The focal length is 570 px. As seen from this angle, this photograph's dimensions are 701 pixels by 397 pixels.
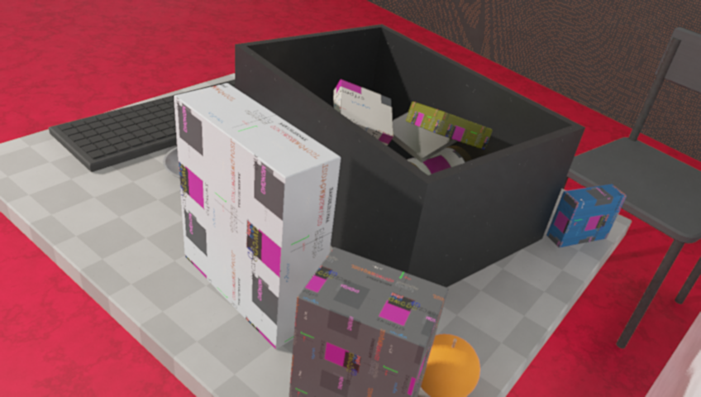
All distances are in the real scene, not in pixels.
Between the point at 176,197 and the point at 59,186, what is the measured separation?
15.2 cm

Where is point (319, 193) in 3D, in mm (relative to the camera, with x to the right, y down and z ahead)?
(-27, -4, 494)

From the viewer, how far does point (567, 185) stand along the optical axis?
8.507 ft

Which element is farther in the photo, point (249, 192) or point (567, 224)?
point (567, 224)

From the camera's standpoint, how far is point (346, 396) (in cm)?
44.8

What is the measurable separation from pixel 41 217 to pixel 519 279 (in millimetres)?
585

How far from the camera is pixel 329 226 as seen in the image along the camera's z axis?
0.53m

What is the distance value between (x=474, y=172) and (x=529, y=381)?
4.182 ft

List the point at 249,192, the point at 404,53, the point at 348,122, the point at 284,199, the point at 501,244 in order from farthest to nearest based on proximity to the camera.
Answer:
the point at 404,53 → the point at 501,244 → the point at 348,122 → the point at 249,192 → the point at 284,199

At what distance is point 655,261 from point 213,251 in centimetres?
207.8

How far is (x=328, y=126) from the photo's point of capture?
0.64m

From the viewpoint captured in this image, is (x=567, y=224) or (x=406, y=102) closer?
(x=567, y=224)

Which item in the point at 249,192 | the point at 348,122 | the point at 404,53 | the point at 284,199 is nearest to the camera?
the point at 284,199

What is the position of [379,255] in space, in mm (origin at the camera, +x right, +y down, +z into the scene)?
(32, 62, 630)

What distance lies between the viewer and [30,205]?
709mm

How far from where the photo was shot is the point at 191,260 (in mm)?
654

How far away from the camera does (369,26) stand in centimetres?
89.2

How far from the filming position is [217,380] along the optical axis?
1.746 ft

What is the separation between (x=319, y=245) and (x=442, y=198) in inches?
5.17

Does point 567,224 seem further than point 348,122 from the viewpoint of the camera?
Yes

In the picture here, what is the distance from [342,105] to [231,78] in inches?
16.48

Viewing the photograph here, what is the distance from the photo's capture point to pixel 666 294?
80.54 inches

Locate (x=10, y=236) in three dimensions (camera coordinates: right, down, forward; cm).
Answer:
(-113.6, 12.6, 190.9)
